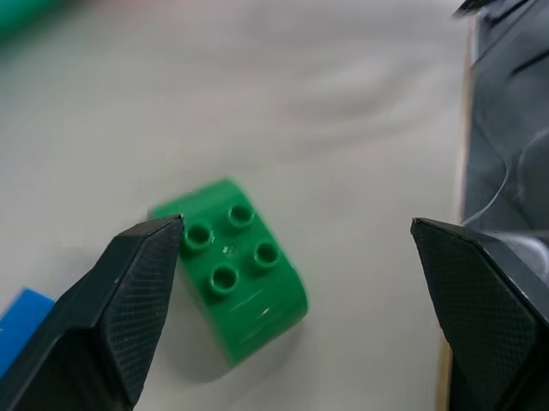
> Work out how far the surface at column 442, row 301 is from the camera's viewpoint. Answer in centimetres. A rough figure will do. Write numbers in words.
eight centimetres
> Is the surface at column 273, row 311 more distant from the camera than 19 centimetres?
nope
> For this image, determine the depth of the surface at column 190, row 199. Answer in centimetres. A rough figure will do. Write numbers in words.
twelve centimetres
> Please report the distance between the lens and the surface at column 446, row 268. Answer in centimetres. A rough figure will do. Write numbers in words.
eight centimetres
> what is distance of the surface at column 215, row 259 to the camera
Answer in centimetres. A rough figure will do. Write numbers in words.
eleven centimetres
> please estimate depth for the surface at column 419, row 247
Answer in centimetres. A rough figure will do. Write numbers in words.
ten centimetres
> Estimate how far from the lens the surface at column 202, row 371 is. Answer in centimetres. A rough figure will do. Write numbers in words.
ten centimetres
